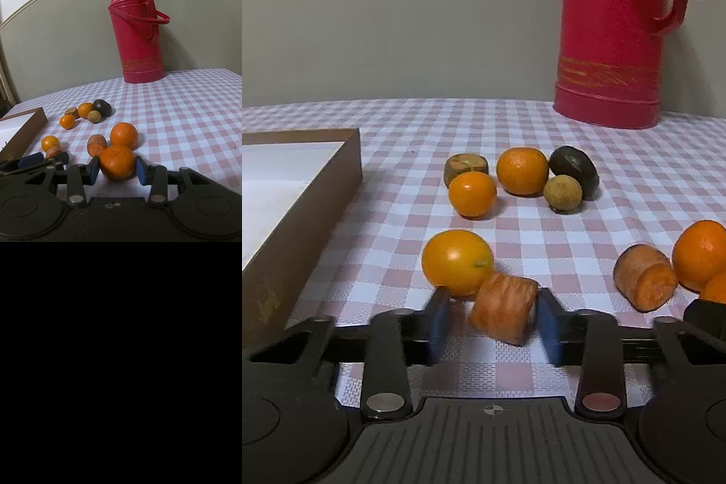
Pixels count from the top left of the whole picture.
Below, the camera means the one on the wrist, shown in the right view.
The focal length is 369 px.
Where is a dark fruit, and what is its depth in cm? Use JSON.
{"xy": [574, 164], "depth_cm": 25.2}
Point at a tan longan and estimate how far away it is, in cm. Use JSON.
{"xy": [562, 194], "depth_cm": 23.9}
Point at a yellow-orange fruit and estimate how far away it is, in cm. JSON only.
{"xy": [458, 267], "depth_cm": 16.3}
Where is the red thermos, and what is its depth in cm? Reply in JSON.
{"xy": [619, 1], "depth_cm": 36.6}
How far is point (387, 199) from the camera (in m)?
0.26
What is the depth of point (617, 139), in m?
0.40
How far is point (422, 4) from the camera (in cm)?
49.9
